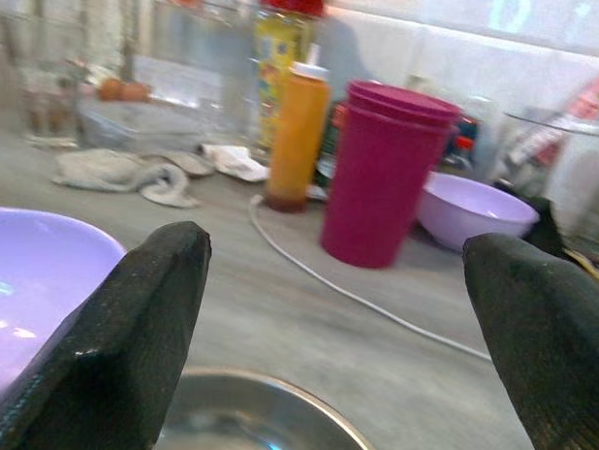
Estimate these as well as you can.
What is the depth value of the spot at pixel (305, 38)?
583 millimeters
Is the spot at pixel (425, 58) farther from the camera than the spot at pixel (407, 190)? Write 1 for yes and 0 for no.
1
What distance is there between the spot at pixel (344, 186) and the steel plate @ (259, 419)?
232 millimeters
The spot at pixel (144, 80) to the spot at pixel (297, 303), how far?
592 millimeters
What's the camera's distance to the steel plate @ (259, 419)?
189 millimeters
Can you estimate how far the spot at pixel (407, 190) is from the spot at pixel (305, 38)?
345 millimeters
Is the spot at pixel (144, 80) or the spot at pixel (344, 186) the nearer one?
the spot at pixel (344, 186)
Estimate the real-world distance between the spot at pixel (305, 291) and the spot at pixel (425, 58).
481 millimeters
